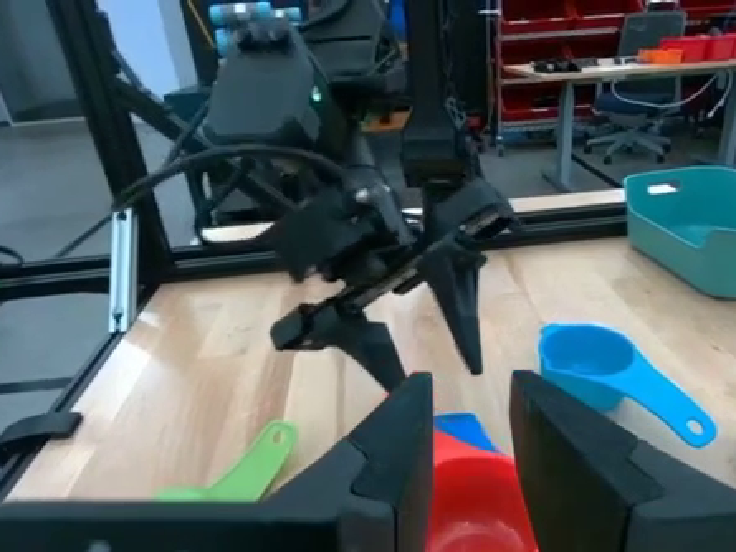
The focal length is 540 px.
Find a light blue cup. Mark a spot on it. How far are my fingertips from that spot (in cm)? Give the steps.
Where the fingertips would meet: at (470, 391), depth: about 10.9 cm
Light blue cup: at (592, 362), depth: about 41.0 cm
Ahead = object depth - fingertip depth = 41.0 - 10.9 = 30.1 cm
Right of the fingertips: about 12.3 cm
Down from the fingertips: about 2.9 cm
Straight-line distance = sqrt(ahead^2 + right^2 + down^2) = sqrt(30.1^2 + 12.3^2 + 2.9^2) = 32.6 cm
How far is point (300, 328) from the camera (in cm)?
35.0
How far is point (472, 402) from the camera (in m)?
0.409
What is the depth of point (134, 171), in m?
0.576
